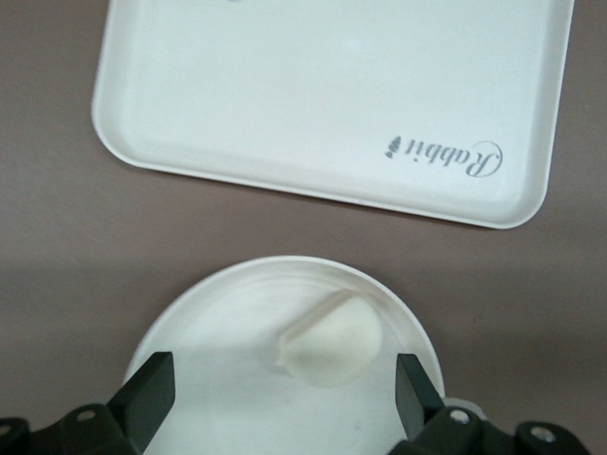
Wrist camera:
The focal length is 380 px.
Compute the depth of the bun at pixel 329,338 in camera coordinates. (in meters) approximately 0.236 meters
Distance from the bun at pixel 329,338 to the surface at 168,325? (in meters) approximately 0.098 meters
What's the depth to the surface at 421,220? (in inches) approximately 10.4 inches
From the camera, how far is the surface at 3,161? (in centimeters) approximately 23.3 centimeters
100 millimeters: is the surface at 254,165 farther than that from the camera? yes
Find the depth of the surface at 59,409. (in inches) approximately 9.2 inches
